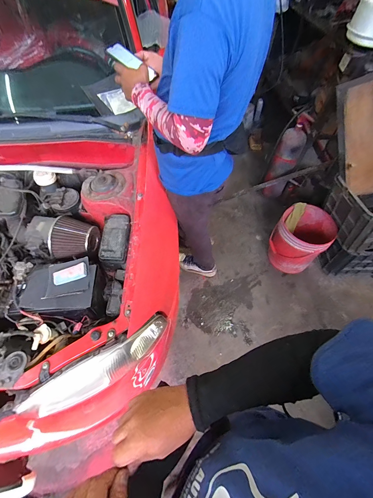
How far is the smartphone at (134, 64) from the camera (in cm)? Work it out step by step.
Edges: (109, 46), (154, 79)
True size parallel to the image plane ≈ 17.8 cm
Size in pixels = sqrt((154 - 109)^2 + (79 - 46)^2) = 56 px
Focal length ≈ 240 px
Distance = focal length * true size / size in pixels = 240 * 17.8 / 56 = 76.3 cm
